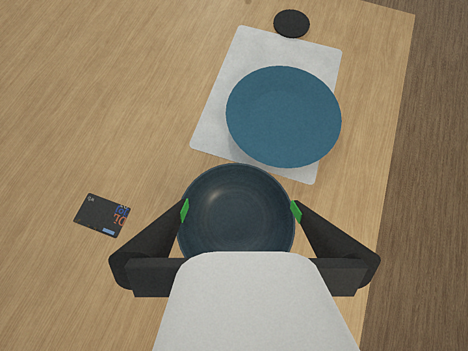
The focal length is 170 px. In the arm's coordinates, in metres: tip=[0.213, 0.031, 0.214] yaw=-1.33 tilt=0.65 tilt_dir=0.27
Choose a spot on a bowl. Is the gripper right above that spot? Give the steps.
Bowl: at (236, 212)
Spot straight below the gripper: (236, 209)
Offset right in the image: about 0.000 m
Offset up in the image: about -0.005 m
Image right, in the arm's axes = (cos(yaw), sin(yaw)) = (cos(-1.33), sin(-1.33)) = (0.238, -0.971)
Image up, in the arm's axes = (-sin(yaw), cos(yaw)) = (0.971, 0.238)
Move = offset right * image right + offset up * image up = 0.000 * (0.238, -0.971) + (-0.005) * (0.971, 0.238) = (-0.005, -0.001) m
Goal = tip + move = (0.213, 0.031) + (-0.005, -0.001) = (0.208, 0.030) m
Distance to move = sqrt((-0.005)^2 + (-0.001)^2) = 0.005 m
Lined up (within 0.02 m)? 0.005 < 0.02, so yes
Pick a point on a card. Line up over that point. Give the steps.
Card: at (102, 215)
Spot straight below the gripper: (236, 209)
Offset right in the image: about -0.236 m
Offset up in the image: about -0.012 m
Image right, in the arm's axes = (cos(yaw), sin(yaw)) = (cos(-1.33), sin(-1.33)) = (0.238, -0.971)
Image up, in the arm's axes = (-sin(yaw), cos(yaw)) = (0.971, 0.238)
Move = offset right * image right + offset up * image up = -0.236 * (0.238, -0.971) + (-0.012) * (0.971, 0.238) = (-0.068, 0.226) m
Goal = tip + move = (0.213, 0.031) + (-0.068, 0.226) = (0.145, 0.257) m
Distance to move = sqrt((-0.068)^2 + 0.226^2) = 0.236 m
Lined up to begin with (within 0.02 m)? 0.236 >= 0.02, so no
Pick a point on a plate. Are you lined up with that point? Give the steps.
Plate: at (283, 116)
Spot straight below the gripper: (236, 209)
Offset right in the image: about 0.095 m
Offset up in the image: about 0.185 m
Image right, in the arm's axes = (cos(yaw), sin(yaw)) = (cos(-1.33), sin(-1.33)) = (0.238, -0.971)
Image up, in the arm's axes = (-sin(yaw), cos(yaw)) = (0.971, 0.238)
Move = offset right * image right + offset up * image up = 0.095 * (0.238, -0.971) + 0.185 * (0.971, 0.238) = (0.202, -0.048) m
Goal = tip + move = (0.213, 0.031) + (0.202, -0.048) = (0.415, -0.017) m
Distance to move = sqrt(0.202^2 + (-0.048)^2) = 0.208 m
Lined up (within 0.02 m)? 0.208 >= 0.02, so no
